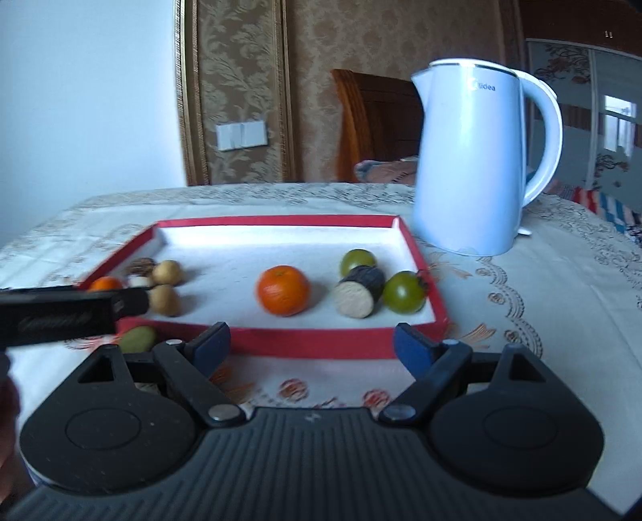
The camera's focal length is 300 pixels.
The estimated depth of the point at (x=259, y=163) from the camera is 1.06 m.
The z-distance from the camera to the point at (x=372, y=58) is 1.20 m.
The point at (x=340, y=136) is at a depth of 1.22 m.
